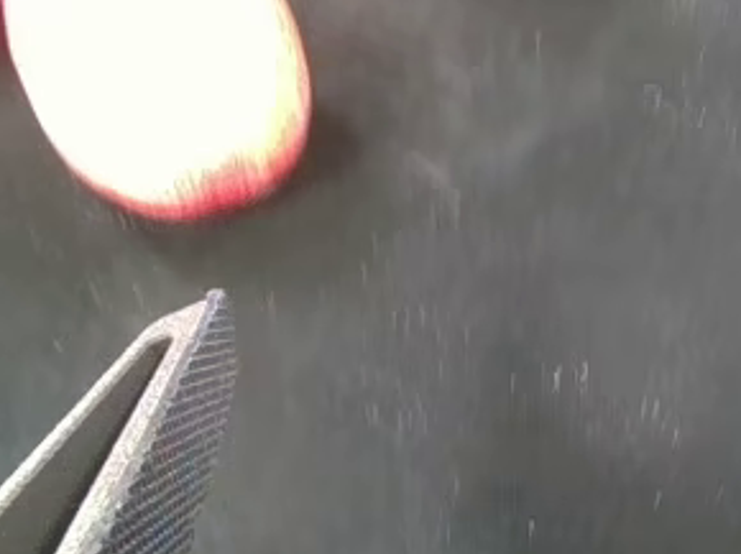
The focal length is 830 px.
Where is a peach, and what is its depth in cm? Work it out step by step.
Pixel: (162, 57)
Edge pixels: (25, 88), (293, 14)
Apparent size = √((293 − 25)² + (88 − 14)²) = 278 px
Physical size ≈ 6.4 cm
Distance from the camera = focal length × physical size / apparent size = 830 × 6.4 / 278 = 19.1 cm
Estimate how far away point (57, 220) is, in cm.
22.9
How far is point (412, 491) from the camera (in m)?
0.198
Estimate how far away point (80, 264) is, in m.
0.223
